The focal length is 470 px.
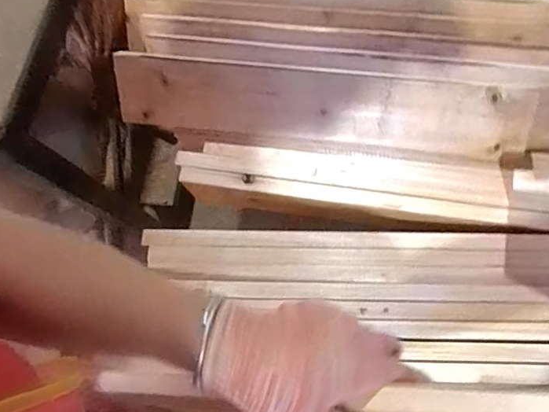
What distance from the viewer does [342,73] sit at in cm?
50.7

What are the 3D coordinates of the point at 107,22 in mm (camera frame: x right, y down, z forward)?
(-410, -459, 1231)

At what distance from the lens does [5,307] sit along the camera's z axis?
1.082 feet

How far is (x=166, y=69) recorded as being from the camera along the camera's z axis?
53.8 centimetres

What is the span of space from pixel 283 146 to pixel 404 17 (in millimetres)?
204

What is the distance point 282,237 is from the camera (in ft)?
1.719

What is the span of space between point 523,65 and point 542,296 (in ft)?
0.824

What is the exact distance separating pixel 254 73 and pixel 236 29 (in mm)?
64

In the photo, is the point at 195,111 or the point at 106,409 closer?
the point at 106,409

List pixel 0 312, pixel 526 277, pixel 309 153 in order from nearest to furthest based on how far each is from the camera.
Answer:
pixel 0 312 < pixel 526 277 < pixel 309 153

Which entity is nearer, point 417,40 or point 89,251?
point 89,251

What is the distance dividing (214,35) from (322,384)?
40.5 cm

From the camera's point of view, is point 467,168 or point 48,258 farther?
point 467,168

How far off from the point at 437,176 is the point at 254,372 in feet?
1.052

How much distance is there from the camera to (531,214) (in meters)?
0.493

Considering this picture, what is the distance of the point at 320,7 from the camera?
54.2cm

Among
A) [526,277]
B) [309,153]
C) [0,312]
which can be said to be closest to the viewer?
[0,312]

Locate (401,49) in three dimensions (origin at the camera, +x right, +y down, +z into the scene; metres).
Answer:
(0.143, -0.174, 0.505)

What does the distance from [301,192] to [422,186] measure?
139 millimetres

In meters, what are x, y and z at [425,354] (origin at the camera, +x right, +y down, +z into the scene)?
(0.155, 0.152, 0.464)

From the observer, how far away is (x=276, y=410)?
30.4 centimetres

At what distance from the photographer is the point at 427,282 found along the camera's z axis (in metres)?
0.487

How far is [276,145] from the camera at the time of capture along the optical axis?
556 mm
